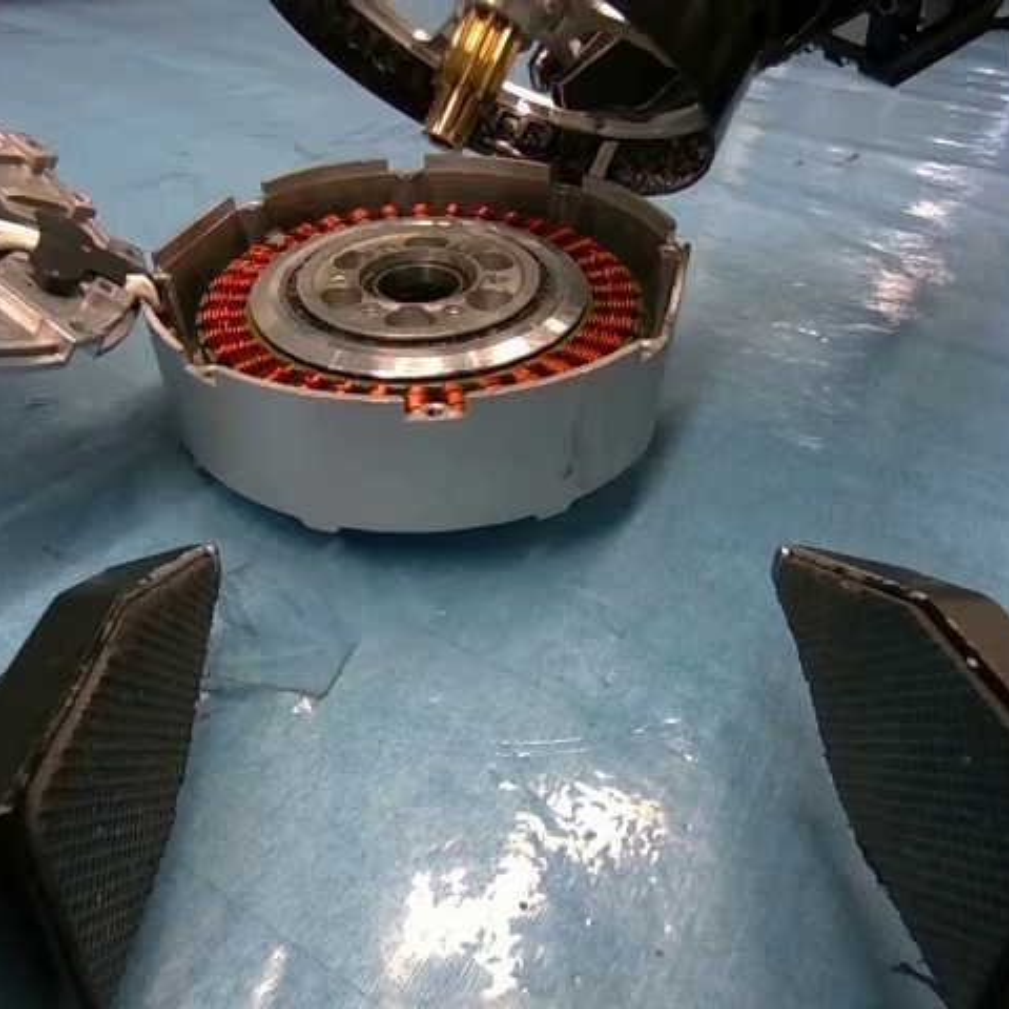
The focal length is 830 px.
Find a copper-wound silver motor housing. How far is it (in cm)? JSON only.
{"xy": [383, 457], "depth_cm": 12.0}
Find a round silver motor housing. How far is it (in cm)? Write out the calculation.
Position in the image: (333, 461)
Edges: (154, 343), (667, 343)
Apparent span = 667 − 154 = 513 px
Physical span ≈ 8.1 cm
Depth = focal length × physical span ÷ apparent span = 830 × 8.1 ÷ 513 = 13.1 cm
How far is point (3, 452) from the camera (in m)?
0.152
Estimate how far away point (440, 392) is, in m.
0.124
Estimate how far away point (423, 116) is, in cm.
15.6
